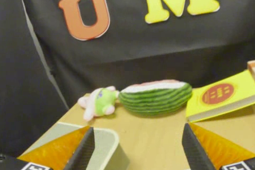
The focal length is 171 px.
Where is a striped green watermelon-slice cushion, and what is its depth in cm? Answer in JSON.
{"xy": [155, 96], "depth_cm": 59.6}
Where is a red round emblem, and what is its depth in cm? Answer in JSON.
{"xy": [220, 96], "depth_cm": 54.9}
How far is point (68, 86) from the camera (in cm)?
105.8
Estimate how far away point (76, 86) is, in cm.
104.3
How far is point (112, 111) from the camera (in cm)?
69.3
